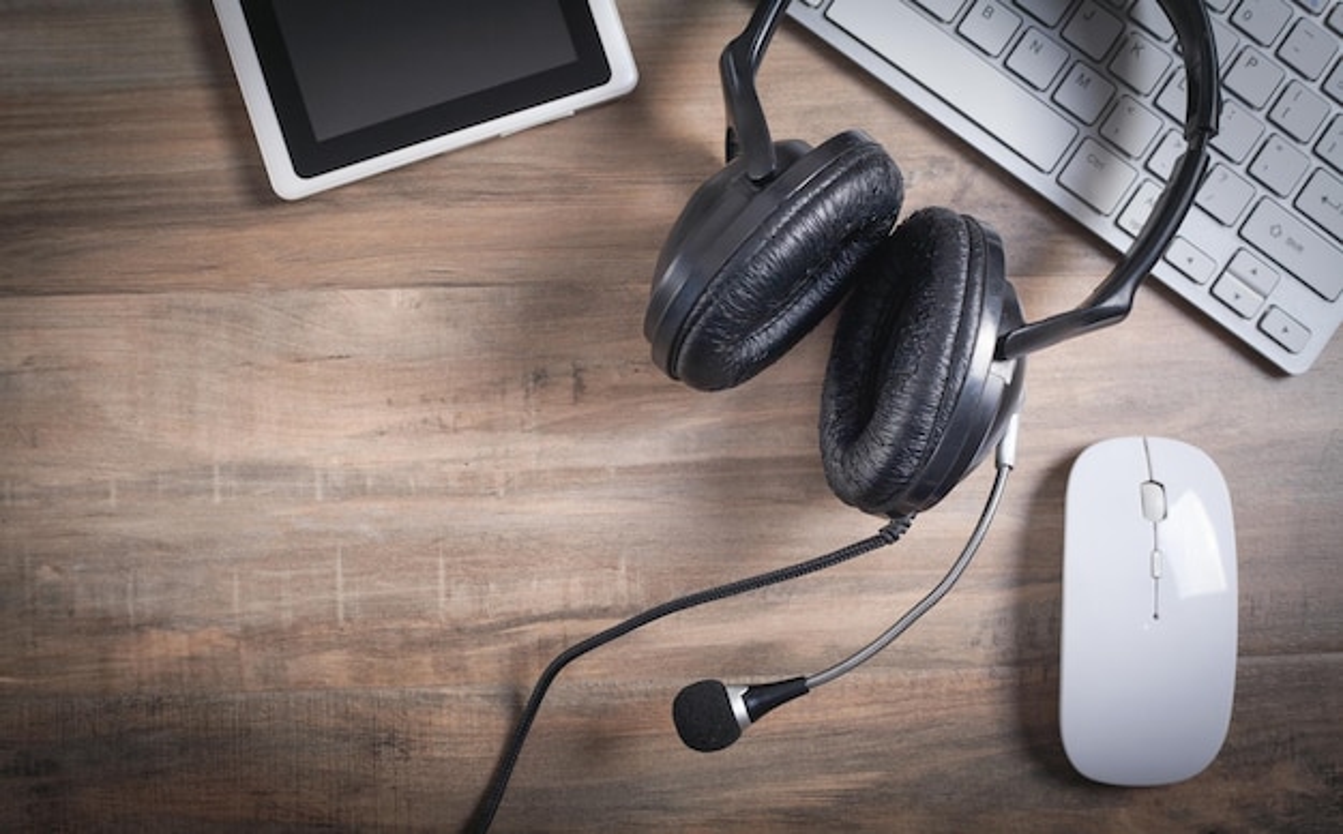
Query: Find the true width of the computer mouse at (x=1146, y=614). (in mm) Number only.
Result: 55
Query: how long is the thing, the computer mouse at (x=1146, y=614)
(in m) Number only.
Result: 0.112
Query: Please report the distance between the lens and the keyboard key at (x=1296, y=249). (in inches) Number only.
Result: 23.7
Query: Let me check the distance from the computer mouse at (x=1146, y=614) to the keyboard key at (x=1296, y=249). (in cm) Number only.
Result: 12.6
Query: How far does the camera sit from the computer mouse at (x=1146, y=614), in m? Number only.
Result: 0.608
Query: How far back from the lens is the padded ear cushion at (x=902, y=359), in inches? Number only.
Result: 21.7
